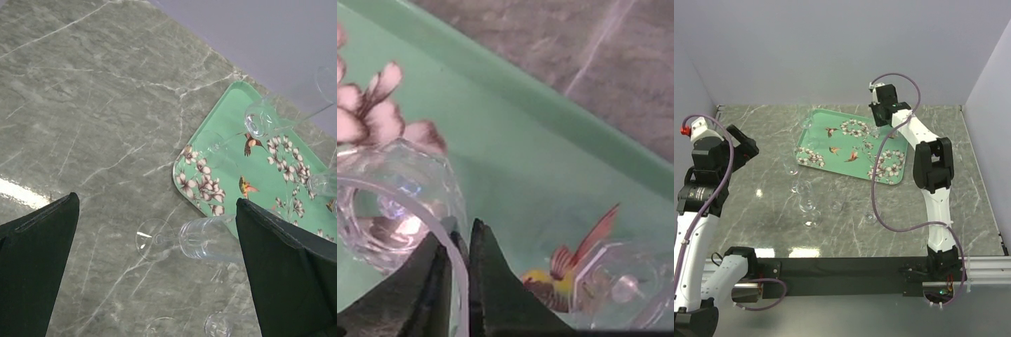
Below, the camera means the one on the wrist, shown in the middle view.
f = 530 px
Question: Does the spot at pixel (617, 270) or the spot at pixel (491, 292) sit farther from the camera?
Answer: spot at pixel (617, 270)

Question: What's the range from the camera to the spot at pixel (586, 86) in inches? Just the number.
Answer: 8.6

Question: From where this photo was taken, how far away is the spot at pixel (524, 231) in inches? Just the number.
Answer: 8.5

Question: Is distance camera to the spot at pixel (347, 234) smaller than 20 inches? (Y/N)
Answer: Y

